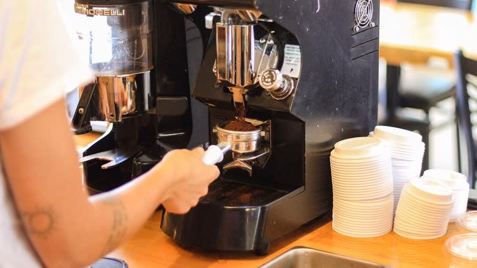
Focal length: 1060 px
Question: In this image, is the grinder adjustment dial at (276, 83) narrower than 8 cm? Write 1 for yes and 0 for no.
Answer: 1

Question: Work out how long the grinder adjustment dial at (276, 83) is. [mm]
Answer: About 58 mm.

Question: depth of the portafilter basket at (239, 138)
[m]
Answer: Estimated at 1.727 m.

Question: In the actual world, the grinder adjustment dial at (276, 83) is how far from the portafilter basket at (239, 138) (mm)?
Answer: roughly 120 mm

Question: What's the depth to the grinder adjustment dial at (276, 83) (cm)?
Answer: The grinder adjustment dial at (276, 83) sits about 166.9 cm away.

